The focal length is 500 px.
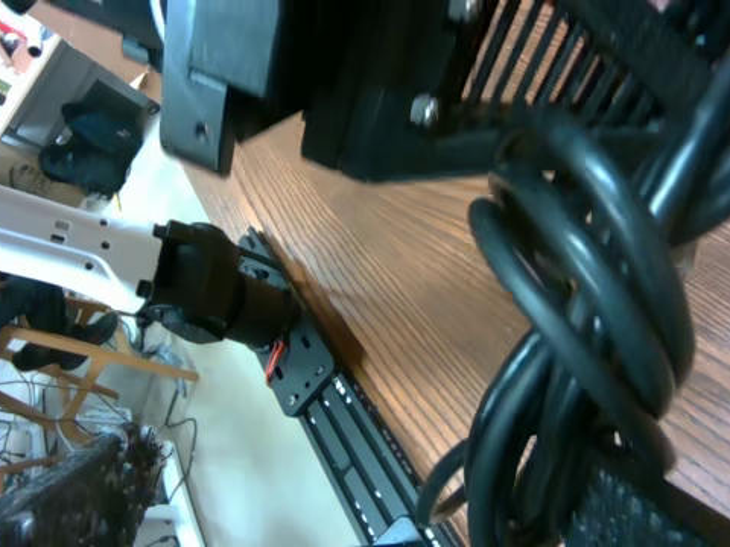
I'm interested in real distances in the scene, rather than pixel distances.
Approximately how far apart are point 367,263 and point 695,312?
27.2cm

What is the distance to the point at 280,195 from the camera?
618mm

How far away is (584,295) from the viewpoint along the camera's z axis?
7.4 centimetres

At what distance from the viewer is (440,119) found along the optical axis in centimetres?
10.4

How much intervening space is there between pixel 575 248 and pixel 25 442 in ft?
11.121

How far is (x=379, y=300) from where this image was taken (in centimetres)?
45.3

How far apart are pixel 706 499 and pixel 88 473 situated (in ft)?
1.000

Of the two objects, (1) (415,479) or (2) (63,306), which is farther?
(2) (63,306)

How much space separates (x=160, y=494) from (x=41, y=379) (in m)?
0.908

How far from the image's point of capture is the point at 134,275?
1.171 feet

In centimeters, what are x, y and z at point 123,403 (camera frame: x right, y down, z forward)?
(-111.5, 60.2, 226.8)

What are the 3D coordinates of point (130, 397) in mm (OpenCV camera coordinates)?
(-1083, 571, 2260)

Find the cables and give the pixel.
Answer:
(595,306)

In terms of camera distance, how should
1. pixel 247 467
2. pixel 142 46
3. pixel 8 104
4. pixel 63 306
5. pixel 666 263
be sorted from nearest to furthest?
pixel 666 263
pixel 142 46
pixel 247 467
pixel 63 306
pixel 8 104

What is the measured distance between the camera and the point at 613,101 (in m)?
0.102

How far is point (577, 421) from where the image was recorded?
8.3 centimetres

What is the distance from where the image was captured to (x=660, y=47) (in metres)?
0.093

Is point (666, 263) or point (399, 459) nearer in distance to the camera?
point (666, 263)
